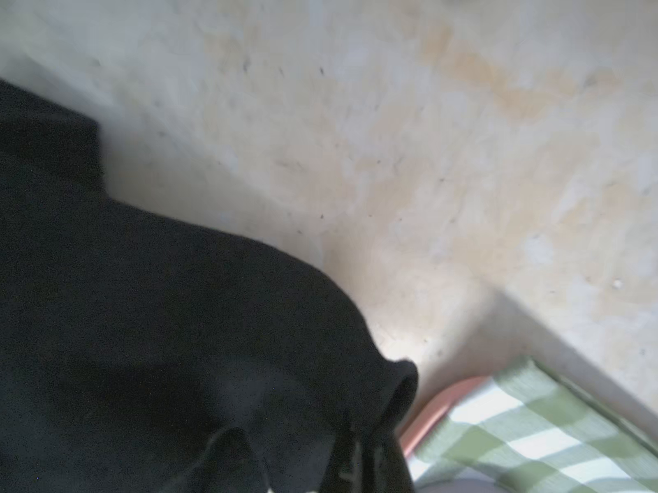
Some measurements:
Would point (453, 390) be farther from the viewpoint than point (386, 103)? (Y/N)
Y.

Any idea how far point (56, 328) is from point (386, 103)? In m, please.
0.123

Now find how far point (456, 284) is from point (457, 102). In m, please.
0.063

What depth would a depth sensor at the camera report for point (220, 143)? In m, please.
0.094

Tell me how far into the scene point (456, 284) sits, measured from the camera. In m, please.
0.108

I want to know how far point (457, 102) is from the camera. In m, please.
0.092

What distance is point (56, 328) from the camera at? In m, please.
0.094

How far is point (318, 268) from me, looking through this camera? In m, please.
0.105

